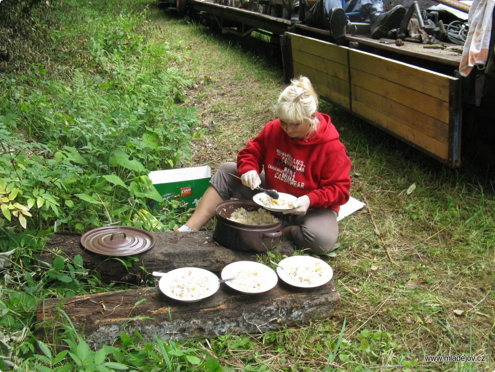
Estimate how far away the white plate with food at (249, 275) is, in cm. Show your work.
Edges: (220, 272), (277, 282)
Real span ~ 32.3 cm
Apparent span = sqrt((277 - 220)**2 + (282 - 272)**2) = 58 px
Focal length ~ 470 px
Depth = focal length * real span / apparent span = 470 * 32.3 / 58 = 261.7 cm
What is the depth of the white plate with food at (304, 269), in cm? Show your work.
Edges: (276, 271), (333, 271)
Real span ~ 32.6 cm
Apparent span = 333 - 276 = 57 px
Depth = focal length * real span / apparent span = 470 * 32.6 / 57 = 268.8 cm
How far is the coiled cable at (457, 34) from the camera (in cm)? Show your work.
Edges: (457, 20), (457, 44)
Real span ~ 23.3 cm
Apparent span = 44 - 20 = 24 px
Depth = focal length * real span / apparent span = 470 * 23.3 / 24 = 456.3 cm
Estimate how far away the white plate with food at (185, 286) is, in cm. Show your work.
Edges: (158, 284), (220, 284)
Real span ~ 33.0 cm
Apparent span = 220 - 158 = 62 px
Depth = focal length * real span / apparent span = 470 * 33.0 / 62 = 250.2 cm
